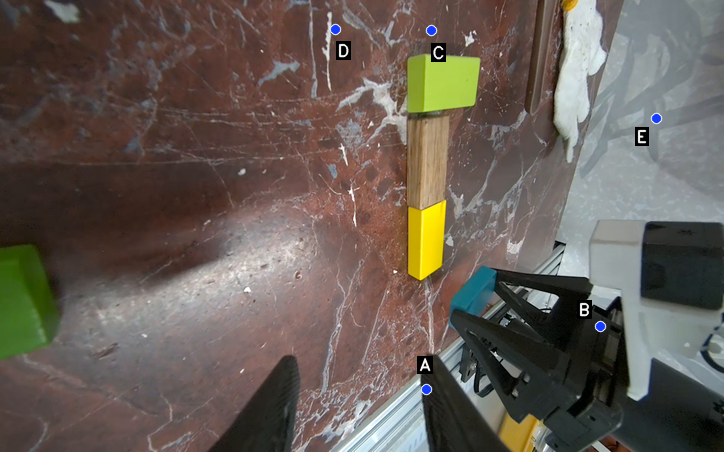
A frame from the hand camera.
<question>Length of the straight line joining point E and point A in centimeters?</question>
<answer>About 65.2 cm.</answer>
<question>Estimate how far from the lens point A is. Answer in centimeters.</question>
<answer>Depth: 9.1 cm.</answer>
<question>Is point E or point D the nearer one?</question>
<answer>Point D is closest.</answer>
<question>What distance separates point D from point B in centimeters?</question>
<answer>The distance is about 24.2 cm.</answer>
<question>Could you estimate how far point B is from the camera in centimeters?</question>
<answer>About 17.4 cm.</answer>
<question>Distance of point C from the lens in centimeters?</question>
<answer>16.7 cm from the camera.</answer>
